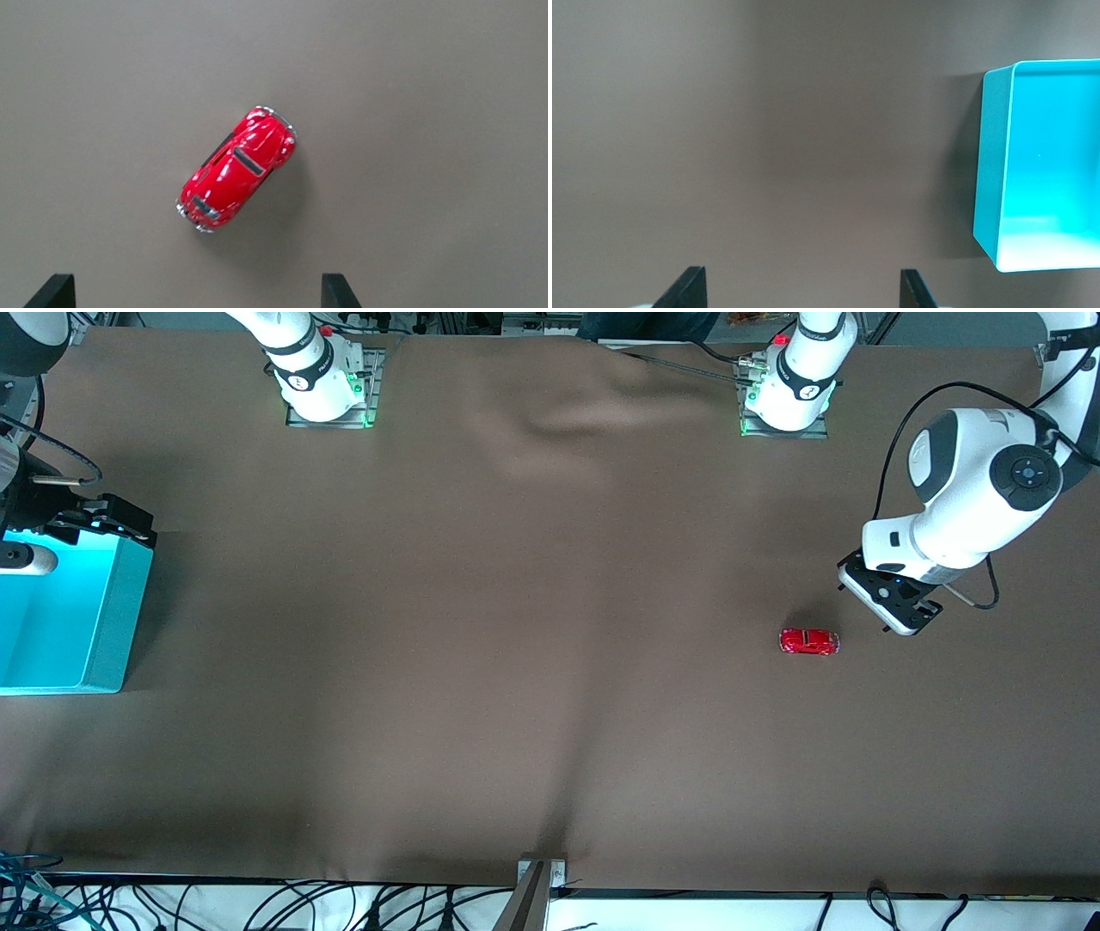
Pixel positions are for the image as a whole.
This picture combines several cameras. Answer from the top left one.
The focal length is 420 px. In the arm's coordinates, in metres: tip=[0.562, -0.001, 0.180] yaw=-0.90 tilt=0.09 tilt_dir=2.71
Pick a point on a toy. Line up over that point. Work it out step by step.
Toy: pixel (237, 169)
Where the gripper would land: (226, 190)
Offset right in the image ≈ 0.008 m
Offset up in the image ≈ 0.015 m
Image right, in the arm's axes = (cos(yaw), sin(yaw)) = (cos(-0.90), sin(-0.90)) = (0.622, -0.783)
Image up, in the arm's axes = (-sin(yaw), cos(yaw)) = (0.783, 0.622)
Move = offset right * image right + offset up * image up = 0.008 * (0.622, -0.783) + 0.015 * (0.783, 0.622) = (0.017, 0.003) m
Goal = tip + move = (0.562, -0.001) + (0.017, 0.003) = (0.579, 0.002) m
Length of the move = sqrt(0.017^2 + 0.003^2) = 0.017 m
Lined up already (within 0.02 m)? 0.017 < 0.02, so yes
